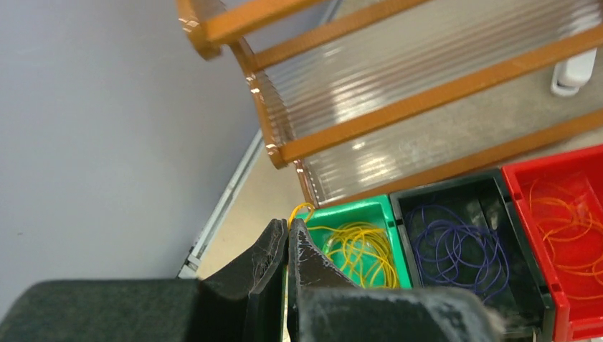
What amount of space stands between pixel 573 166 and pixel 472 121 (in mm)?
137

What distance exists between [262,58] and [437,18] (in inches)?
12.67

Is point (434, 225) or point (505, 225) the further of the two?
point (434, 225)

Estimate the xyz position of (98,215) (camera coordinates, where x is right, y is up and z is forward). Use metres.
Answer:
(-0.237, -0.052, 0.360)

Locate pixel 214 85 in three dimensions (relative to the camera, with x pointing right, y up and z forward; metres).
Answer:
(-0.123, 0.121, 0.438)

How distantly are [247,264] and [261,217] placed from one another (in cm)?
39.2

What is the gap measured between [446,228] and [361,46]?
0.311 metres

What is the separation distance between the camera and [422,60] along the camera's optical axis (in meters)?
0.471

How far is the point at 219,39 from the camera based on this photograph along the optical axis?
8.07 inches

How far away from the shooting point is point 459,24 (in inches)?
18.87

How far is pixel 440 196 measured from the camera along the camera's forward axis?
36.4cm

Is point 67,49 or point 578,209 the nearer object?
point 67,49

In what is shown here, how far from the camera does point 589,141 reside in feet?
1.273

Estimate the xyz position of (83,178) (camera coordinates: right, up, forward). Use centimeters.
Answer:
(-23.2, -0.8, 32.8)

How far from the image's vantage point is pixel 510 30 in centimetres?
44.5

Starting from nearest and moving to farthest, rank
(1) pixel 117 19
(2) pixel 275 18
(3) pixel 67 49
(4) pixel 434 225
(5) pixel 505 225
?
(2) pixel 275 18, (3) pixel 67 49, (1) pixel 117 19, (5) pixel 505 225, (4) pixel 434 225

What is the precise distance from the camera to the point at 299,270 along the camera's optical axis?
0.265 feet

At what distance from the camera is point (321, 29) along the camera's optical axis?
351 millimetres

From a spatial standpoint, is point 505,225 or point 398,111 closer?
point 398,111

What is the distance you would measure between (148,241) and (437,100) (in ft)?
1.370

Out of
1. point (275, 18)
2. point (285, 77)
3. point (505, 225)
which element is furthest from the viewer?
point (285, 77)

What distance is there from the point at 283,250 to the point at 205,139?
0.397m

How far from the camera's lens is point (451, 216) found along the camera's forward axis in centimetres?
39.4
